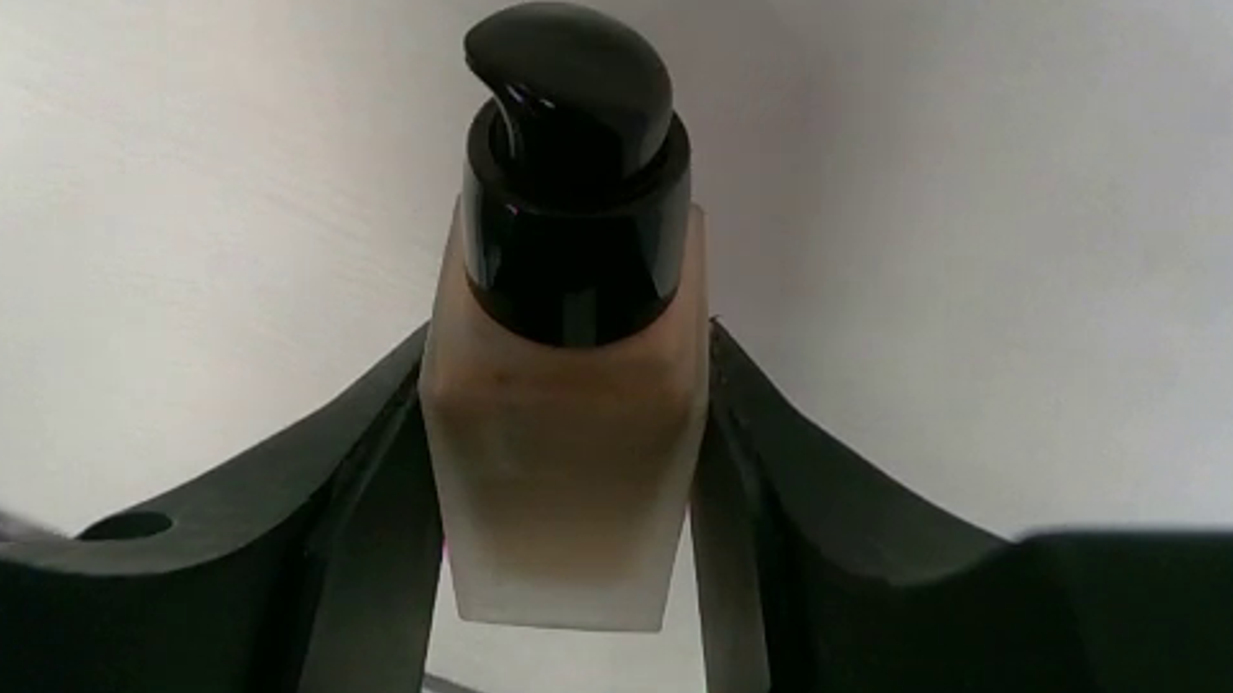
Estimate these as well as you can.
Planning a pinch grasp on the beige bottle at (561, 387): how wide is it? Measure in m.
The real-world width of the beige bottle at (561, 387) is close to 0.031 metres.

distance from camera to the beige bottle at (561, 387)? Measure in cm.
The distance between the lens and the beige bottle at (561, 387) is 10.9 centimetres.

